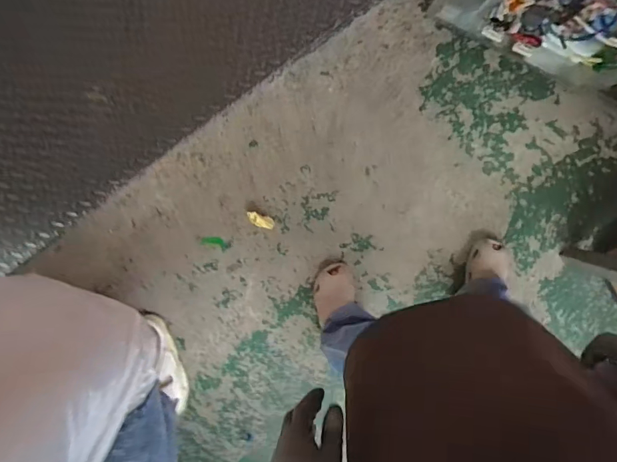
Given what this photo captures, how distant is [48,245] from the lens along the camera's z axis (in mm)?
972

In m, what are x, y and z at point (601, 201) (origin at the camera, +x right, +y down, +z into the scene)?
(0.753, -0.076, 1.061)

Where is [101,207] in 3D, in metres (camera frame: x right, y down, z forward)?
(-0.521, -0.059, 1.058)

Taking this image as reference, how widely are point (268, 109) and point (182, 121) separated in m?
0.212

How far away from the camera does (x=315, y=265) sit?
42.59 inches

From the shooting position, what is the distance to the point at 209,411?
108.8cm

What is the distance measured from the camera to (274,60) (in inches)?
40.32

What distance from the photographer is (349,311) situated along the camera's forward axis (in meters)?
1.014

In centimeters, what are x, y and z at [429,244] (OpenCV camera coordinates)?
(31.4, 3.6, 107.5)

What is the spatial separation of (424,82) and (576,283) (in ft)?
2.137

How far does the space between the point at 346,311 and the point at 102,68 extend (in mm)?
843

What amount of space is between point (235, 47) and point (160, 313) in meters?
0.698

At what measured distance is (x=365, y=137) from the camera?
41.44 inches

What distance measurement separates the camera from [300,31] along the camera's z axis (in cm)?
101.4

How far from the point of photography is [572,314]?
1.077 m

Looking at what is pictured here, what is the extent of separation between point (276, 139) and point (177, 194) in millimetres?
284

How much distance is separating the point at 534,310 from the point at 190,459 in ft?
3.291

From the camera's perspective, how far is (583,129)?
3.401 ft
